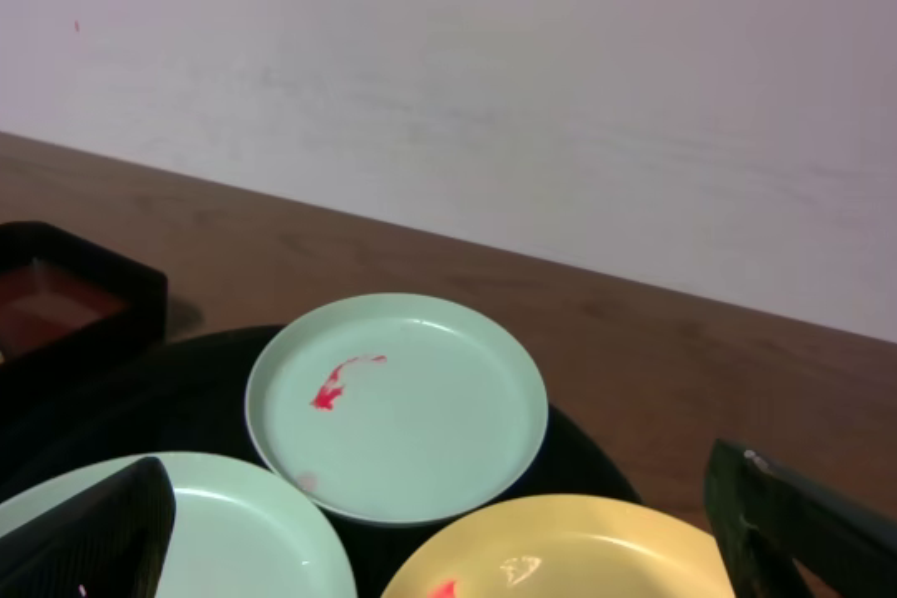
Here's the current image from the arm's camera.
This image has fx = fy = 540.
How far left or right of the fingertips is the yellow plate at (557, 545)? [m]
0.067 m to the right.
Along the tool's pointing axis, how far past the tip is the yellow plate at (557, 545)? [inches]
Estimated 4.8 in.
